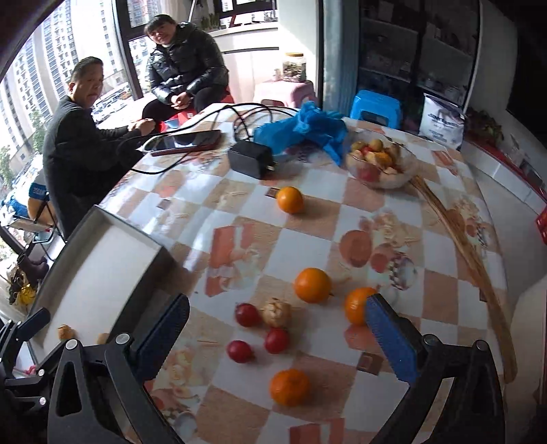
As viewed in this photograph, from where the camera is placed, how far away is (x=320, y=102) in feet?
3.88

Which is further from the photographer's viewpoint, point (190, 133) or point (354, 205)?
point (190, 133)

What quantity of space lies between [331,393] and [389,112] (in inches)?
46.90

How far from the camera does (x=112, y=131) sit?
0.76m

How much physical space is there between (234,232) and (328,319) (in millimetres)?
150

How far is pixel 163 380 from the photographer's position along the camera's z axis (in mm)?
154

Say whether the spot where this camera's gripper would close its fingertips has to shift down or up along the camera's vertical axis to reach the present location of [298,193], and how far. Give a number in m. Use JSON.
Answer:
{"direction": "up", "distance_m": 0.085}

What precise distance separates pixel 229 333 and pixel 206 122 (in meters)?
0.49

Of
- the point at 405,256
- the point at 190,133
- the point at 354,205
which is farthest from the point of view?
the point at 190,133

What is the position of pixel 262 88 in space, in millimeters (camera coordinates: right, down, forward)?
(-74, -817, 987)

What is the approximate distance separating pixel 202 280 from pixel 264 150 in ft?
0.66

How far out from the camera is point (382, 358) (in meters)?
0.16

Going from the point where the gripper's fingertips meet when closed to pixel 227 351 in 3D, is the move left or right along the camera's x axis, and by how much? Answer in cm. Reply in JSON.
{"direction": "left", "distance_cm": 4.4}

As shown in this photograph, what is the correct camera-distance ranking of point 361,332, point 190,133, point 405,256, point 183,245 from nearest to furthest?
1. point 361,332
2. point 405,256
3. point 183,245
4. point 190,133

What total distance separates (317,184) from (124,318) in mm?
307

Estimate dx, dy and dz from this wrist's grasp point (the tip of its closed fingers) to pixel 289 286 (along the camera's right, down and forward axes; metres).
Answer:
(0.013, 0.019, 0.085)

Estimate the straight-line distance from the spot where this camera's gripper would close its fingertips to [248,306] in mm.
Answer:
69

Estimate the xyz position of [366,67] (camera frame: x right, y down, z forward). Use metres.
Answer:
(0.677, -1.235, 1.096)

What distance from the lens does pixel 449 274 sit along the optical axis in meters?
0.20

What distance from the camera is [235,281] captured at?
0.22 meters

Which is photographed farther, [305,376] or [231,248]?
[231,248]

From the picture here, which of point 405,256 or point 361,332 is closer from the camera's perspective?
point 361,332

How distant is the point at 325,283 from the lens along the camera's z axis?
18.5 cm

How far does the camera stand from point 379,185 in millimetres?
279

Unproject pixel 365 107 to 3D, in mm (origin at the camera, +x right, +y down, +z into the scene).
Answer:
(477, -669, 902)

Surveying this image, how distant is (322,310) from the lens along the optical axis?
0.646 ft

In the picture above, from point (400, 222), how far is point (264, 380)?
254mm
